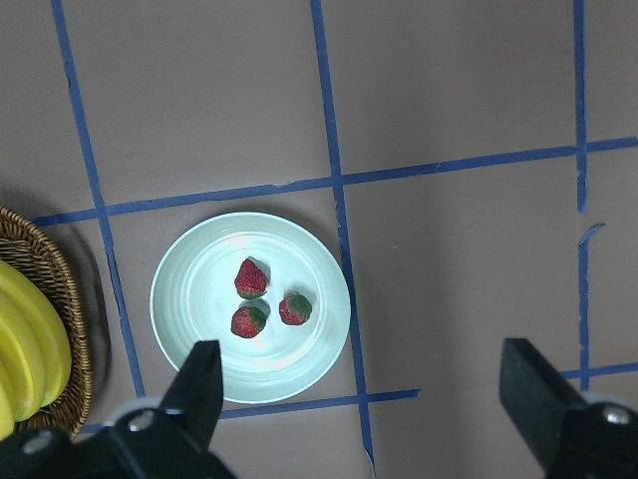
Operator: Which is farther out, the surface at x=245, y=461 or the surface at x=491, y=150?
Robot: the surface at x=245, y=461
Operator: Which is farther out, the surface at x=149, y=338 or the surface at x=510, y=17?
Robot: the surface at x=149, y=338
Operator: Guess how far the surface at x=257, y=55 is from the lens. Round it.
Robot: ~17 in
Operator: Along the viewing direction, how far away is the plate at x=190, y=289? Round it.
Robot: ~19 in
